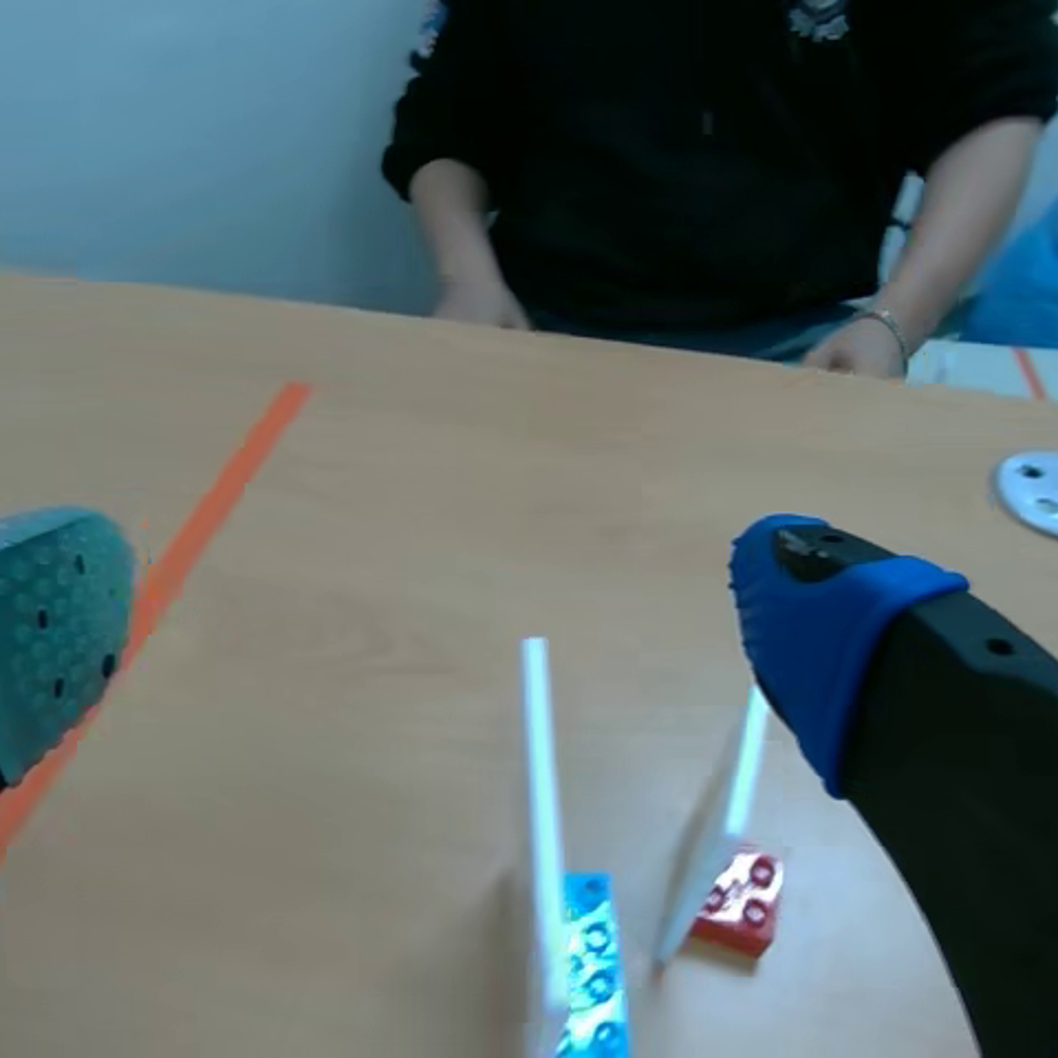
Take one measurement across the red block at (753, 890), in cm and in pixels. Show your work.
Actual size ≈ 3.8 cm
Edge pixels: (726, 946), (771, 855)
Apparent size = √((771 − 726)² + (946 − 855)²) = 102 px
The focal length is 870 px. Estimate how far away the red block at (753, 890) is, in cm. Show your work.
Distance = focal length × actual size ÷ apparent size = 870 × 3.8 ÷ 102 = 32.4 cm
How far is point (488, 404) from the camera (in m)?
0.563
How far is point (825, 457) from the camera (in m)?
0.529
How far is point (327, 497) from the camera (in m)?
0.500
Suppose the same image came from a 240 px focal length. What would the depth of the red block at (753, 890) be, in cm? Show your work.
Distance = focal length × actual size ÷ apparent size = 240 × 3.8 ÷ 102 = 8.9 cm
